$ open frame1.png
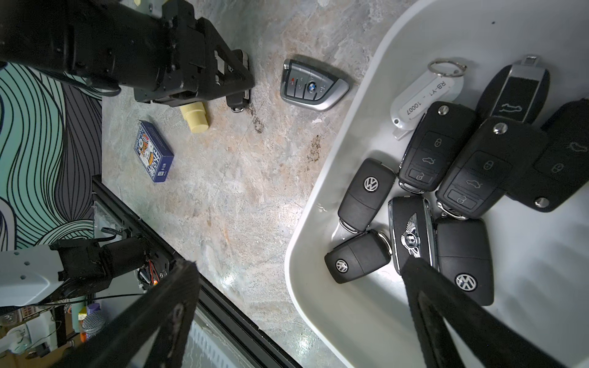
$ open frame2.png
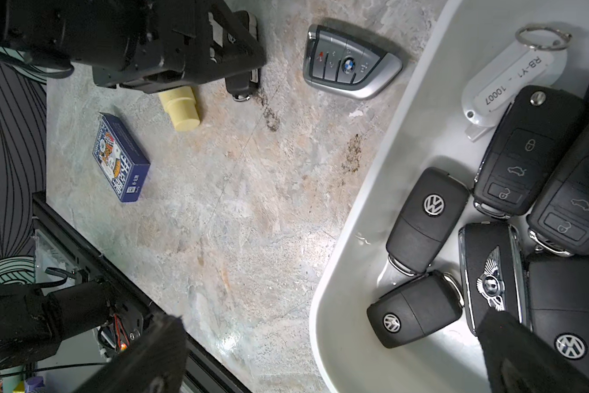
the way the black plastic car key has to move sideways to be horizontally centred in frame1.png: left.
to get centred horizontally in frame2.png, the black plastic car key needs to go left.
